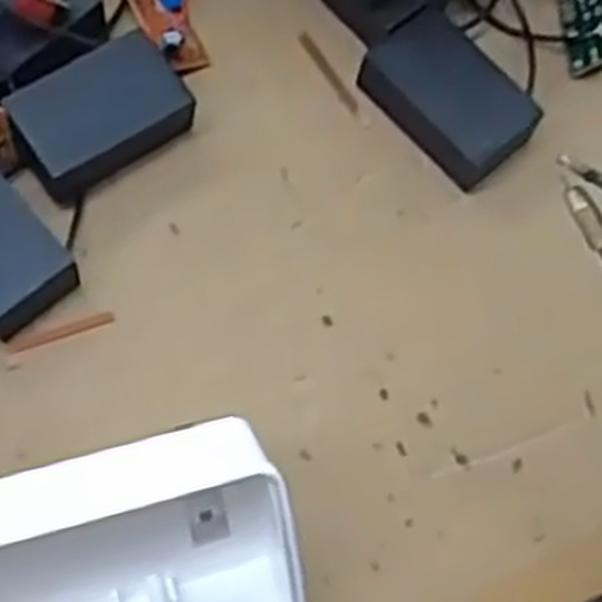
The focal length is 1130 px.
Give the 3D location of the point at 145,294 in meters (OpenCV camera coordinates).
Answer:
(-0.045, -0.002, 0.321)

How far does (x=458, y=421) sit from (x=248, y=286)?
0.071 meters

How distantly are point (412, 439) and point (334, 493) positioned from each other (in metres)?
0.027

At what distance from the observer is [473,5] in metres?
0.356

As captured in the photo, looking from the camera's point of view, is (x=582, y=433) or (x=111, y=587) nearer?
(x=111, y=587)

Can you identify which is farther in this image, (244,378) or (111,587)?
(244,378)

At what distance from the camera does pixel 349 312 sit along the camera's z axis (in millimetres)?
324

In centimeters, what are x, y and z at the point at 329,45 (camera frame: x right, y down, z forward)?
(0.9, -7.9, 35.1)

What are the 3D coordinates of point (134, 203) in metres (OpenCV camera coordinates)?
(-0.049, -0.028, 0.329)

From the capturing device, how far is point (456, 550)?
30.4cm

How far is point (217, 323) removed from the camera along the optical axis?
0.320 meters

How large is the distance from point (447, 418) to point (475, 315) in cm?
3.3

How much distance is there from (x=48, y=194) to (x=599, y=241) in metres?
0.168

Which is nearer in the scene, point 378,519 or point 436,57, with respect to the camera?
point 378,519

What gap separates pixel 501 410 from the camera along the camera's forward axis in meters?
0.319

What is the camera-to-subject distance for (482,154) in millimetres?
325

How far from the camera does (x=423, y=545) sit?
0.996ft

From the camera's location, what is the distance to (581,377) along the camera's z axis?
0.323m

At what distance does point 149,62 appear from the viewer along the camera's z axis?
32.5cm

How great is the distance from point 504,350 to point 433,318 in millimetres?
22

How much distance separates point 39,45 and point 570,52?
0.531ft
